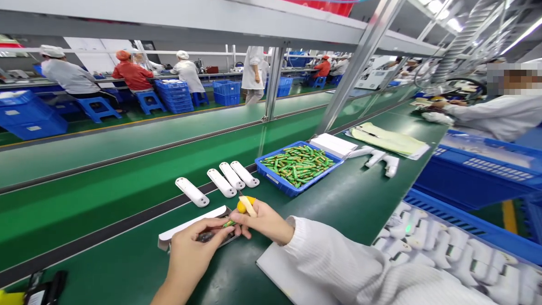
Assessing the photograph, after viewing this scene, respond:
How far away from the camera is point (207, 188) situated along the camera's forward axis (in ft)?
1.36

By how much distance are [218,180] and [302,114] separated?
0.76 m

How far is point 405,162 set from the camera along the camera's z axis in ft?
2.28

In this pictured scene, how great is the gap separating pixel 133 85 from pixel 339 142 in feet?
10.63

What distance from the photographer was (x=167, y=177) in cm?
40.5

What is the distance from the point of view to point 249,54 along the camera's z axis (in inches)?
76.47

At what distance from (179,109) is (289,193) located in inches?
121.79

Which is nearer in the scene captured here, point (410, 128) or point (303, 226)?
point (303, 226)

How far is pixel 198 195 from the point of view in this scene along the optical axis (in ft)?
1.19

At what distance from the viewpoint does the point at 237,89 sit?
9.964 feet

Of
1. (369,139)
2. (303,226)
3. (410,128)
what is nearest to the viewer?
(303,226)

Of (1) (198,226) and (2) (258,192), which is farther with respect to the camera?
(2) (258,192)

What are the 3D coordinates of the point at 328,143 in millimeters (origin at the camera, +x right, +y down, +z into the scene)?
(209, -48, 579)

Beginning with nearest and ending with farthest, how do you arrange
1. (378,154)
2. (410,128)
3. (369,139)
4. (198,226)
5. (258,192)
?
(198,226), (258,192), (378,154), (369,139), (410,128)

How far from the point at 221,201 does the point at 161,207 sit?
16.4 centimetres

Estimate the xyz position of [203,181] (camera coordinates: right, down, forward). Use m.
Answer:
(-0.214, 0.122, 0.427)

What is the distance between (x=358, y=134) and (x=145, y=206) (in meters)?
0.99

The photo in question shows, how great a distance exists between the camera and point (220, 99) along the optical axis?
3.00 m

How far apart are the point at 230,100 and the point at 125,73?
1823 millimetres

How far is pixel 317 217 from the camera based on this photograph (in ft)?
1.29

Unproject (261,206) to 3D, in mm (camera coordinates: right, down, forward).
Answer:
(-19, 135, 275)

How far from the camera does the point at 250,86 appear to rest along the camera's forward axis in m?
2.38

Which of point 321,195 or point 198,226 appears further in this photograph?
point 321,195
